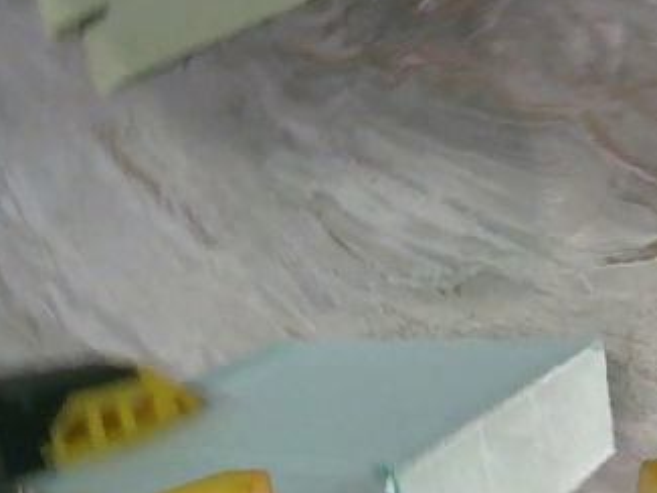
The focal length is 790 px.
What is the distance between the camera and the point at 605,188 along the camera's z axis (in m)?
0.25

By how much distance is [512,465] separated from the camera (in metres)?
0.20

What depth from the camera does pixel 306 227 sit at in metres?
0.36

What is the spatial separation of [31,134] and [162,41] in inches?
6.17

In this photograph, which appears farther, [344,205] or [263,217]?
[263,217]

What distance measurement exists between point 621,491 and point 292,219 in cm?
18.2

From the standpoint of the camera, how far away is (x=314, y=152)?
0.35m

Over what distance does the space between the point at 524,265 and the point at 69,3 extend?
293 mm

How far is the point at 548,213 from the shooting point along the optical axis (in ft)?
0.89

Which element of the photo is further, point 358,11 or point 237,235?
point 237,235

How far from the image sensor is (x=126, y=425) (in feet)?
0.85

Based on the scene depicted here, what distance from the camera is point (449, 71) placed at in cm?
29.1

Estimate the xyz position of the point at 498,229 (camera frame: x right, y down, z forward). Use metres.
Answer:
(0.063, -0.006, 0.287)

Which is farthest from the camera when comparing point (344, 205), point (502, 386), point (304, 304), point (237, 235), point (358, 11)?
point (237, 235)

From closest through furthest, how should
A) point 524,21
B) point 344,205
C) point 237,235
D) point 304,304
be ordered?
point 524,21 < point 344,205 < point 304,304 < point 237,235

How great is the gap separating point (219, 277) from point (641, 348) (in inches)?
8.80

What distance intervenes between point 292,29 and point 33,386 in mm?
181

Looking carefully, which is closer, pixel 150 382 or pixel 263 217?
pixel 150 382

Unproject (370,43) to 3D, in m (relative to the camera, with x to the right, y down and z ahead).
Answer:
(0.017, -0.082, 0.316)

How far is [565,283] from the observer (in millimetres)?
270

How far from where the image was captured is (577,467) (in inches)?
9.13

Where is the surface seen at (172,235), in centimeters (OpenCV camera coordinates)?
(-8.0, -0.6, 43.4)

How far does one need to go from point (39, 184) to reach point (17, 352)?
5.19 inches
